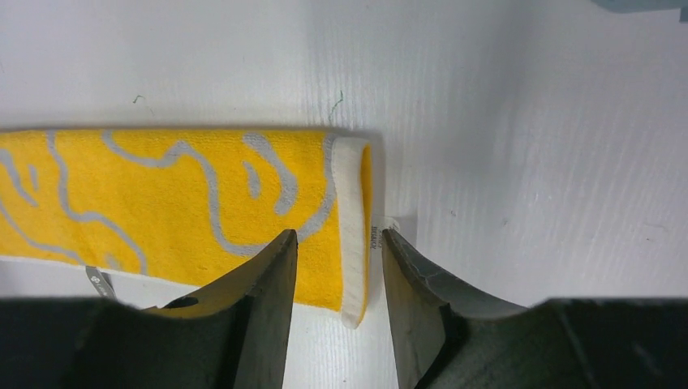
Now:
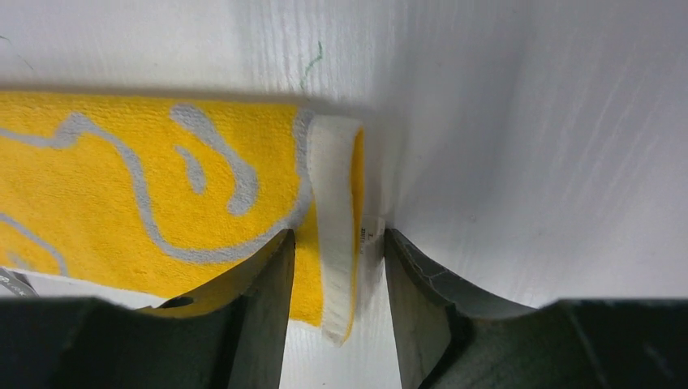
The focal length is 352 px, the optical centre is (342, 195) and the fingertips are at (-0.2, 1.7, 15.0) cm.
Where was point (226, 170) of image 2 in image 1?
[276, 179]
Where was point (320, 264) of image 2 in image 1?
[340, 252]
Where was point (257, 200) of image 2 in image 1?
[296, 201]
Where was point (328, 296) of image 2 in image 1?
[346, 280]
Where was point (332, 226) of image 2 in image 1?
[349, 216]
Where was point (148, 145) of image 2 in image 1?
[224, 162]
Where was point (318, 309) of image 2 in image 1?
[339, 296]
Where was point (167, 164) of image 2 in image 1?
[235, 176]
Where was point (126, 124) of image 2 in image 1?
[213, 146]
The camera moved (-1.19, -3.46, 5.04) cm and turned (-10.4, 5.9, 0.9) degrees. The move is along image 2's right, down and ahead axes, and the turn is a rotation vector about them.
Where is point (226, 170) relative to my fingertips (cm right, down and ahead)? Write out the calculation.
Same point in image 1: (276, 179)
Lens distortion: small
Without the rotation = (276, 179) rotated by (10.4, -5.9, -0.9) degrees = (235, 114)
Disparity in y = 114 - 170 = -56 px
Pixels from centre = 114 - 195 = -81 px
Depth = (focal length * move down - pixels from centre * move ahead) / disparity = (352 * (-3.46) - (-81) * 5.04) / (-56) = (-1217.92 - (-408.24)) / (-56) = -809.68 / (-56) = 14.5 cm
Right of the camera = (x - centre x) * depth / focal length = (226 - 342) * 14.5 / 352 = -4.8 cm
Down from the camera = (y - centre y) * depth / focal length = (170 - 195) * 14.5 / 352 = -1.0 cm
Offset = (right, down, depth) - fingertips = (-4.8, -1.0, 14.5) - (-0.2, 1.7, 15.0) = (-4.6, -2.7, -0.5) cm
If I closed now, would that point be between the fingertips? no
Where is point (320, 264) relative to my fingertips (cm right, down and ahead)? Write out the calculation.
Same point in image 1: (340, 252)
Lens distortion: small
Without the rotation = (340, 252) rotated by (10.4, -5.9, -0.9) degrees = (304, 188)
Disparity in y = 188 - 264 = -76 px
Pixels from centre = 188 - 195 = -7 px
Depth = (focal length * move down - pixels from centre * move ahead) / disparity = (352 * (-3.46) - (-7) * 5.04) / (-76) = (-1217.92 - (-35.28)) / (-76) = -1182.64 / (-76) = 15.6 cm
Right of the camera = (x - centre x) * depth / focal length = (320 - 342) * 15.6 / 352 = -1.0 cm
Down from the camera = (y - centre y) * depth / focal length = (264 - 195) * 15.6 / 352 = 3.1 cm
Offset = (right, down, depth) - fingertips = (-1.0, 3.1, 15.6) - (-0.2, 1.7, 15.0) = (-0.8, 1.4, 0.6) cm
If I closed now, would that point be between the fingertips? maybe
